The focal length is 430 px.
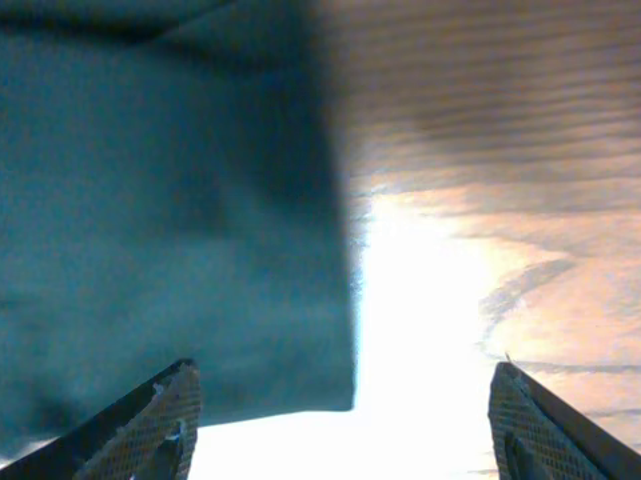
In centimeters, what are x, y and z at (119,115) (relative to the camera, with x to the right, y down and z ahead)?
(-7.2, -4.5, 16.0)

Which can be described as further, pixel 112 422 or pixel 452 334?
pixel 452 334

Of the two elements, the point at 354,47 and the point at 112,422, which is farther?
the point at 354,47

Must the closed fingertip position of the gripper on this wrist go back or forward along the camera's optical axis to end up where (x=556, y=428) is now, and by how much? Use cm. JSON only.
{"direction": "back", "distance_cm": 3.0}

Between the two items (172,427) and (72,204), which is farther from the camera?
(72,204)

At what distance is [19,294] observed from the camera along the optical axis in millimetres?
177

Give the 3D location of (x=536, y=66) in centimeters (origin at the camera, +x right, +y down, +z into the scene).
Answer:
(7.7, -6.2, 14.9)

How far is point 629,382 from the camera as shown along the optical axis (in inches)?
6.87

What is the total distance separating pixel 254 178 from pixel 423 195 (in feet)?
0.209

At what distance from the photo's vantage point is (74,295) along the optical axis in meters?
0.176

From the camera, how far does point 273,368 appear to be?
0.590ft

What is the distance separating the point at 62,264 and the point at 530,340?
189 mm

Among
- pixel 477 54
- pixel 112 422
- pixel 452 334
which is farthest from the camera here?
pixel 452 334

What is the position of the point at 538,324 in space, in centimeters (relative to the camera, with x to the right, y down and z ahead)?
(8.9, 3.4, 17.1)

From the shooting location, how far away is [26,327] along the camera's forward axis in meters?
0.181

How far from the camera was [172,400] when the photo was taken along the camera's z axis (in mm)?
82

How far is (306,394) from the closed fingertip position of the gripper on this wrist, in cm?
9.3

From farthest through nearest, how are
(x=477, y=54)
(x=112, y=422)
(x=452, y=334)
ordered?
(x=452, y=334) → (x=477, y=54) → (x=112, y=422)

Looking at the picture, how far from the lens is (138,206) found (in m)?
0.167

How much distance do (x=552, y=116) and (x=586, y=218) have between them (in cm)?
4.2

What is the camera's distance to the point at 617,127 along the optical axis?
15.2cm

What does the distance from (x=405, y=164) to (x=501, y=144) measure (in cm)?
3.6

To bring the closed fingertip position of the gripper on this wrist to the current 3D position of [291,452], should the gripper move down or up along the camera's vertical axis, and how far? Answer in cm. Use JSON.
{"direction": "down", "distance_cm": 5.8}

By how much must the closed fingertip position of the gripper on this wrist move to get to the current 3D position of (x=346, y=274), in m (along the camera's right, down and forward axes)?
(0.005, -0.021, 0.075)

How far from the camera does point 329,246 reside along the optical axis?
16.7 centimetres

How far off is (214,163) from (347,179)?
50mm

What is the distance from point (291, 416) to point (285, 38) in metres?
0.149
